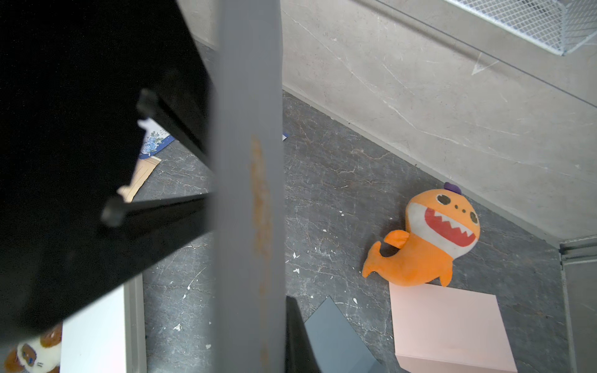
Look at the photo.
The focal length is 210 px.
Taking depth into account, the spot at pixel (168, 360) and the spot at pixel (397, 195) are nineteen inches apart.
Looking at the shark plush at pixel (430, 242) and the spot at pixel (387, 213), the camera sits closer to the shark plush at pixel (430, 242).
The distance from the camera to the flat envelope at pixel (449, 326) is fourteen inches.
Looking at the spot at pixel (397, 195) and the spot at pixel (123, 322), the camera sits closer to the spot at pixel (123, 322).
The depth of the spot at pixel (470, 325) is fifteen inches.
